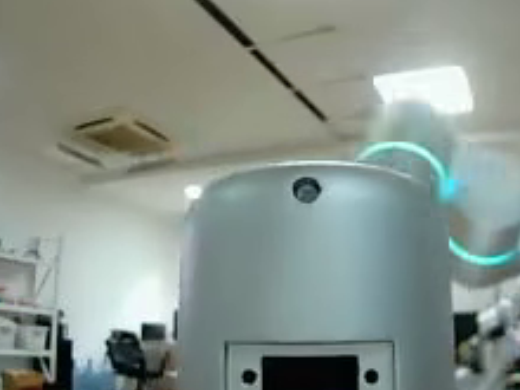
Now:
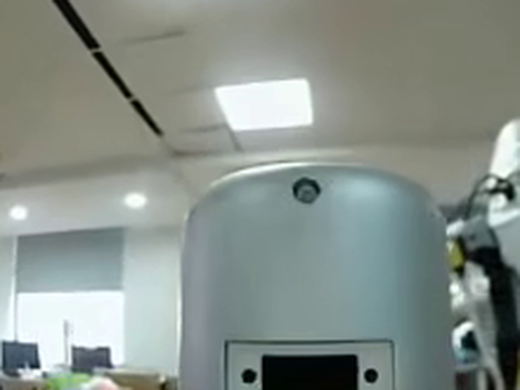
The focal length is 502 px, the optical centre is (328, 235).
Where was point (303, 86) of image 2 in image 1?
[460, 73]
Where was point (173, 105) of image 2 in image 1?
[334, 93]
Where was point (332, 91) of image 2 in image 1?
[490, 77]
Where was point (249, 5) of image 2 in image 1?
[393, 1]
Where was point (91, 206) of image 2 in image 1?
hidden
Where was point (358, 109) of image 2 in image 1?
[519, 95]
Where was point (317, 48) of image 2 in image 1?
[466, 39]
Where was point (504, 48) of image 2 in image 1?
out of view
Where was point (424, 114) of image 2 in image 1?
out of view
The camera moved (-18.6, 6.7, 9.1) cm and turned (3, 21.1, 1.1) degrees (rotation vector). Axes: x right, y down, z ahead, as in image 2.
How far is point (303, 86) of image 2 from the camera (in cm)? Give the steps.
Same point in image 1: (460, 73)
Lens distortion: too large to triangulate
Depth: about 317.3 cm
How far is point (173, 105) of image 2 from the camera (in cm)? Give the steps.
Same point in image 1: (334, 93)
Lens distortion: too large to triangulate
Depth: about 325.8 cm
